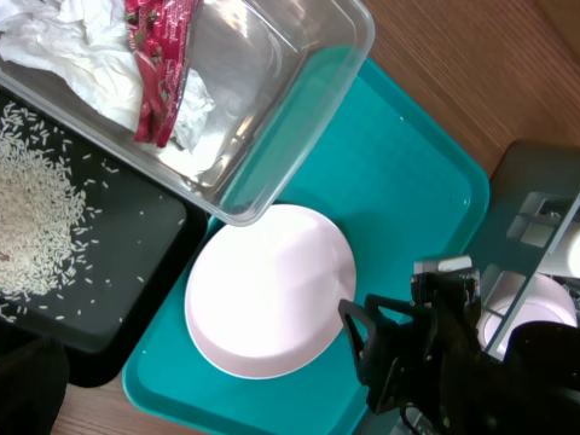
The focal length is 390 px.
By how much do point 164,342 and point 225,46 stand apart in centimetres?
28.7

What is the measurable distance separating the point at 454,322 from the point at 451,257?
4.8 cm

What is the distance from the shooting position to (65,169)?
0.312m

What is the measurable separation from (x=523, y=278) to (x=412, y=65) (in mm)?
260

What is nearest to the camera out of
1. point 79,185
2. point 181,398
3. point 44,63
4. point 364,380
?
point 44,63

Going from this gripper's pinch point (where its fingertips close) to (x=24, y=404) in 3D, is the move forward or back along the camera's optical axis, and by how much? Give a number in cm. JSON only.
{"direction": "back", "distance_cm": 2.0}

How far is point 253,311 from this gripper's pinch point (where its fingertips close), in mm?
327

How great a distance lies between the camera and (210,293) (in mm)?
387

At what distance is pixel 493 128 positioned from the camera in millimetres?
510

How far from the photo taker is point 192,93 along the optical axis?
1.031 feet

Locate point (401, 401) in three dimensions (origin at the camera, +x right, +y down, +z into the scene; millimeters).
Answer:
(90, 150, 326)

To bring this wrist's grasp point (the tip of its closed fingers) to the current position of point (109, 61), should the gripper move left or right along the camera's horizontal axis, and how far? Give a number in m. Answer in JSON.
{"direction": "left", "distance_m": 0.121}

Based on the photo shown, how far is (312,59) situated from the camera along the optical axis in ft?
1.186

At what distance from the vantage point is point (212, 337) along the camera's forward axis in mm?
396

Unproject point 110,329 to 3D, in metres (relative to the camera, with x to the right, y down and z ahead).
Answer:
(-0.169, 0.105, 0.355)

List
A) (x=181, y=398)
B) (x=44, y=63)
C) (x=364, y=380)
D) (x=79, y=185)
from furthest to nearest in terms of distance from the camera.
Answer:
1. (x=181, y=398)
2. (x=364, y=380)
3. (x=79, y=185)
4. (x=44, y=63)

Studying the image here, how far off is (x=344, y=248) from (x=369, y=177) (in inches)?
3.26

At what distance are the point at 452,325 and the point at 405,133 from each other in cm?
22.7

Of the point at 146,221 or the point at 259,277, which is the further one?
the point at 259,277

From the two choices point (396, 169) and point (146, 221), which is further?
point (396, 169)

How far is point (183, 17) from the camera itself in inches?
11.14

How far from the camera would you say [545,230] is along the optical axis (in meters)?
0.449

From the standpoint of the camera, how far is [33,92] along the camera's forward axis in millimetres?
242

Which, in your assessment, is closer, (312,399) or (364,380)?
(364,380)

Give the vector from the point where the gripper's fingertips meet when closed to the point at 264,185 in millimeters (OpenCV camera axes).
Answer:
(-11, -58, 204)

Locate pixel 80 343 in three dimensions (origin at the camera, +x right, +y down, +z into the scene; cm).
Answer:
(-19.4, 11.7, 34.6)

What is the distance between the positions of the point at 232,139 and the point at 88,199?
0.454 feet
